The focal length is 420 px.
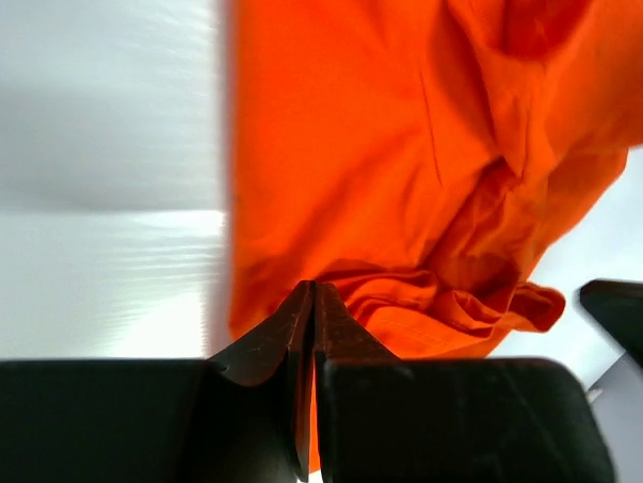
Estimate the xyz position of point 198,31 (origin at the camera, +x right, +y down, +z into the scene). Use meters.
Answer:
(-0.033, -0.056, 0.112)

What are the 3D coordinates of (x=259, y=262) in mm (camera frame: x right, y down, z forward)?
(-25, 9, 168)

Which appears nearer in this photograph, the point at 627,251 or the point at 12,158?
the point at 12,158

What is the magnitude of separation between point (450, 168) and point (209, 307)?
116mm

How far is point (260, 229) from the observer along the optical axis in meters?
0.158

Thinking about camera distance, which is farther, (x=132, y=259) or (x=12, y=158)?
(x=132, y=259)

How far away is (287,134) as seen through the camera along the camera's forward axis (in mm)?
134

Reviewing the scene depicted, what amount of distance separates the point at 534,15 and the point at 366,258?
112 mm

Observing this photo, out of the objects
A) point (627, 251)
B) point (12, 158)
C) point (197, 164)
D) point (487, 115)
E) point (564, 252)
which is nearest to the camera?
point (12, 158)

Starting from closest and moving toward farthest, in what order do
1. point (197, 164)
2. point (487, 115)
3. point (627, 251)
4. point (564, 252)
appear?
point (197, 164) < point (487, 115) < point (564, 252) < point (627, 251)

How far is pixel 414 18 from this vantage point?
126 mm

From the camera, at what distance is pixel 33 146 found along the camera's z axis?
112 millimetres

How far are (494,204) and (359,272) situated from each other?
2.90 inches

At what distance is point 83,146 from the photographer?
11.8 cm

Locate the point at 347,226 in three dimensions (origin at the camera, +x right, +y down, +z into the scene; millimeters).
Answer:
(10, -6, 169)

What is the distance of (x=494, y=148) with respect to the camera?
0.171 meters

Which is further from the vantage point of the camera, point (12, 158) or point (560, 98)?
point (560, 98)

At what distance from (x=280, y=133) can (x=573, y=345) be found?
48.4cm

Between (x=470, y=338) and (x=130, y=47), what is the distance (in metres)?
0.204

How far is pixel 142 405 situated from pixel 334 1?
0.113m

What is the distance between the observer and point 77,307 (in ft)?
0.489

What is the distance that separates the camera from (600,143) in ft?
0.651

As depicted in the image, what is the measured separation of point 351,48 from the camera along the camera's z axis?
0.402 feet
